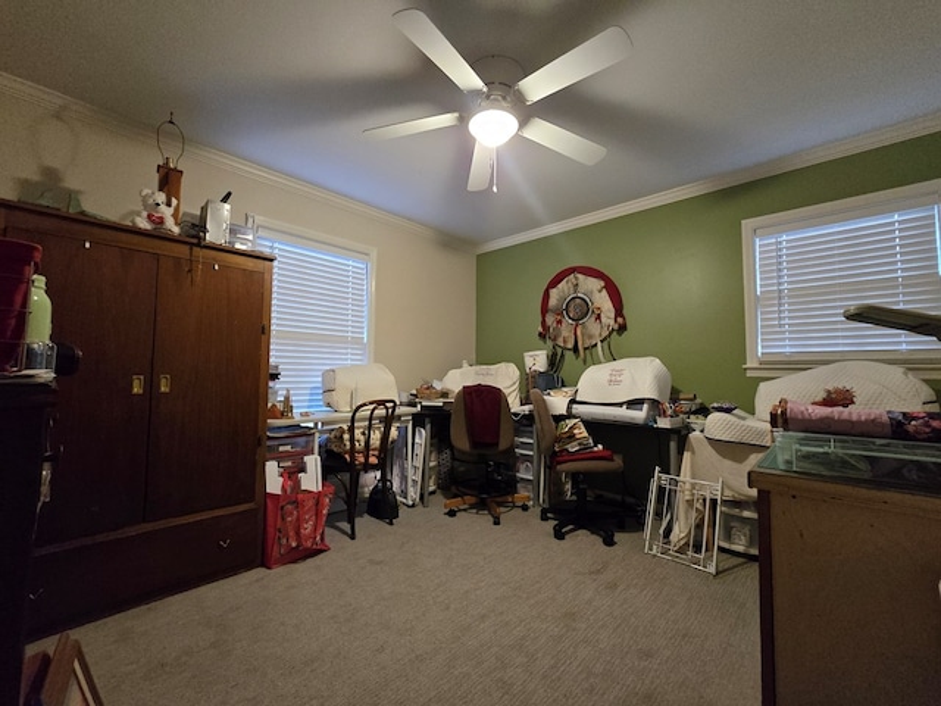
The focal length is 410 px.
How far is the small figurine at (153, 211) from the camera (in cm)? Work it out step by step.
Endpoints: (132, 220), (175, 220)
Real span ≈ 23.4 cm
Span in pixels = 175 - 132 = 43 px
Distance = focal length · real span / span in pixels = 410 · 23.4 / 43 = 223.1 cm
